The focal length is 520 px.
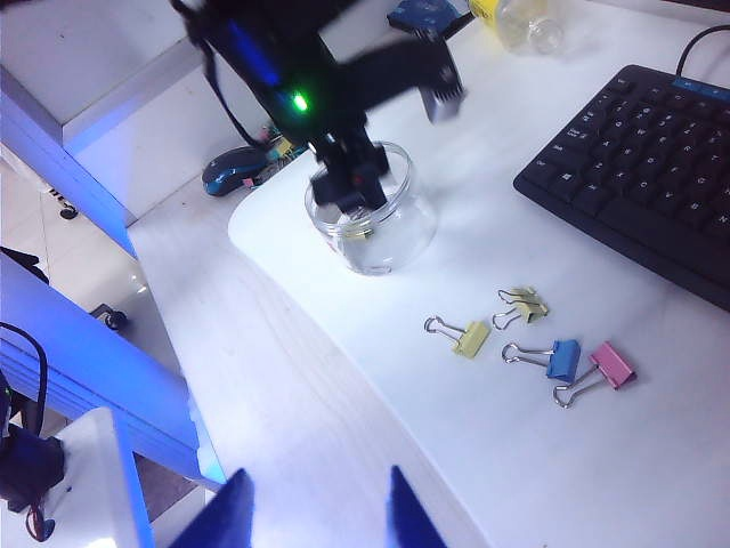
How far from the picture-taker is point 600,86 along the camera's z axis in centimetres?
48.4

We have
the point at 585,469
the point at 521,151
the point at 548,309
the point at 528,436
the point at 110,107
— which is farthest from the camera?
the point at 110,107

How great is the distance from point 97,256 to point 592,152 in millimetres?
2349

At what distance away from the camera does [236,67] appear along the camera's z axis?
0.321m

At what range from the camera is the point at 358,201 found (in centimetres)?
38.3

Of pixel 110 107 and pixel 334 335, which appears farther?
pixel 110 107

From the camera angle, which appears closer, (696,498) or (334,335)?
(696,498)

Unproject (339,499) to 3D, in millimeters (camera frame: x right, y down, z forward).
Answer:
(-25, 178, 409)

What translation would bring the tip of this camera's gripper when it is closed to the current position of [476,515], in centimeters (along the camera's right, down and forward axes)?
(7.1, 10.7, 21.3)

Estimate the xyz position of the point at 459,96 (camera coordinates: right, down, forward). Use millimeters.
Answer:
(60, -120, 354)

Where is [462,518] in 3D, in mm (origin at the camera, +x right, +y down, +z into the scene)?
(64, 172, 365)

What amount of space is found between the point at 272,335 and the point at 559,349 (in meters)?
0.305

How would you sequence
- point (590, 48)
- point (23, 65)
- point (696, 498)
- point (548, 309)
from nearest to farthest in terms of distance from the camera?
point (696, 498), point (548, 309), point (590, 48), point (23, 65)

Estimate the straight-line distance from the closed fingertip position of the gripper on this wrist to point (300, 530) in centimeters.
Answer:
35.5

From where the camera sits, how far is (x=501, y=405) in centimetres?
34.2

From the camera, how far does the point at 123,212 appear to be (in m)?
0.776

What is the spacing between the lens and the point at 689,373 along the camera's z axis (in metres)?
0.307

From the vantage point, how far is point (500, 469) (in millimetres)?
318

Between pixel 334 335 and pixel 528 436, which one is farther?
pixel 334 335

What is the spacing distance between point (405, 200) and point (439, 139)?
0.150m

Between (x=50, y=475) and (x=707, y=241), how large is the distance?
0.598 meters

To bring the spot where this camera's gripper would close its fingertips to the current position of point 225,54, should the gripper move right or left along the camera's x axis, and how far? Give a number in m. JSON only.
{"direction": "left", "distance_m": 0.079}

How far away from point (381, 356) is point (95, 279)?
214.1cm

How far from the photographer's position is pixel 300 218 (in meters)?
0.546

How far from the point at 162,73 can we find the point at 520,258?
55.6 cm

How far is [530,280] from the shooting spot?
38.9cm

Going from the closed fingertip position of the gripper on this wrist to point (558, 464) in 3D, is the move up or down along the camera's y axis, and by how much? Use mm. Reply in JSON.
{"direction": "down", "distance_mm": 76}
